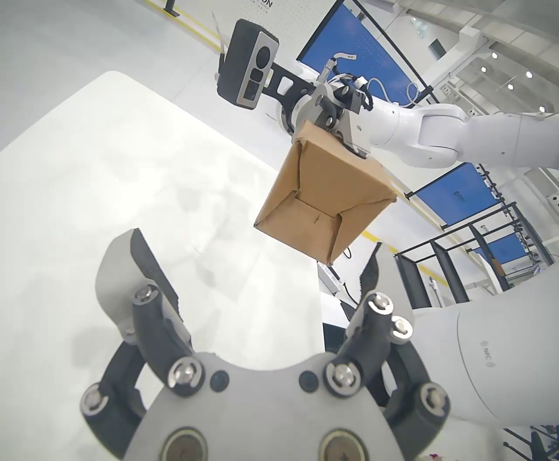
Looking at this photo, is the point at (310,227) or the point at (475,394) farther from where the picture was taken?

point at (475,394)

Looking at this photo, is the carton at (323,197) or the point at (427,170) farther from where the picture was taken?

point at (427,170)

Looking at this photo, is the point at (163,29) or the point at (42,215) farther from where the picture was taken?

point at (163,29)

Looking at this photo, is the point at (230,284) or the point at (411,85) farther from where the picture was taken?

point at (411,85)

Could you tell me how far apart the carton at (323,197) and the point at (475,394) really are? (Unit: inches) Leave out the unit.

16.6

